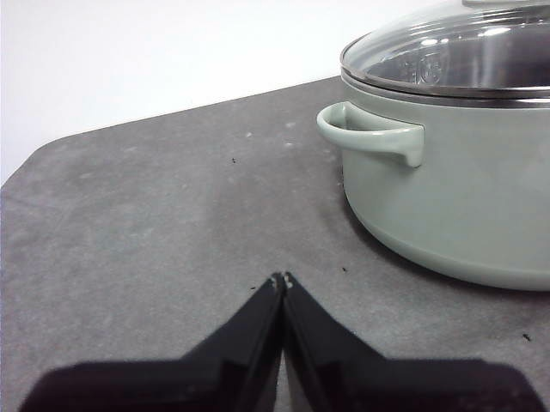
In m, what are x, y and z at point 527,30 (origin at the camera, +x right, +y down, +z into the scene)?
(0.218, -0.156, 0.345)

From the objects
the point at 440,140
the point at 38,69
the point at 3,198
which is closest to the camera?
the point at 440,140

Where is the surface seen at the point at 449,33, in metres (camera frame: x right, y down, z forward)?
(0.151, -0.156, 0.353)

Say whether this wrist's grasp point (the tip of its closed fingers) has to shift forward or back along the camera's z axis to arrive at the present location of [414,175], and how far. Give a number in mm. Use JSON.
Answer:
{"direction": "forward", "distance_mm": 99}

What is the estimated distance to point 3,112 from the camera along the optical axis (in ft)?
2.242

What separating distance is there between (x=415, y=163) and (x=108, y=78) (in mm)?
643

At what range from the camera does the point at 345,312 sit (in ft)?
0.880

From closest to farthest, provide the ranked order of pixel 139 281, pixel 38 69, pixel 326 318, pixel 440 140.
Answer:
1. pixel 326 318
2. pixel 440 140
3. pixel 139 281
4. pixel 38 69

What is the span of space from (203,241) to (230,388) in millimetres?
315

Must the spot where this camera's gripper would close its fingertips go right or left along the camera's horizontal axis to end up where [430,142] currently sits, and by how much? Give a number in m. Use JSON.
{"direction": "right", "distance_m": 0.081}

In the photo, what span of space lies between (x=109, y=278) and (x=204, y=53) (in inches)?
19.60

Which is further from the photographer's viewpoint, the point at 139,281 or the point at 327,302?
the point at 139,281

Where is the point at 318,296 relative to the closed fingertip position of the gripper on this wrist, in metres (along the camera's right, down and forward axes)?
(0.027, 0.039, 0.152)

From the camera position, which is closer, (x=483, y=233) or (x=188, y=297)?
(x=483, y=233)

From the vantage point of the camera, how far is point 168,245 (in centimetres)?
37.2

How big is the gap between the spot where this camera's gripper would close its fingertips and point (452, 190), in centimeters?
13.5

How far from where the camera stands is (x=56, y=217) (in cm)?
46.4

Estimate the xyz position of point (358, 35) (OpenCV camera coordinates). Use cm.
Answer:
(14.6, -32.4, 74.2)

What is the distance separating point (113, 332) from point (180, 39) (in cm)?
55.8

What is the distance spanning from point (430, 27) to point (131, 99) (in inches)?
21.90

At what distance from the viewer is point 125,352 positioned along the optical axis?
272 millimetres

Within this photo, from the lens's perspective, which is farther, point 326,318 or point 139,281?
point 139,281

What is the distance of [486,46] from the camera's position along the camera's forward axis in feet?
1.166

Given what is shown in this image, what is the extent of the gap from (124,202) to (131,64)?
0.346m

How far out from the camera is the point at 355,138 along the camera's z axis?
0.220 m

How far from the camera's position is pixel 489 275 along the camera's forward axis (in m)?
0.236

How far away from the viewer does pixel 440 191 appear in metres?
0.225
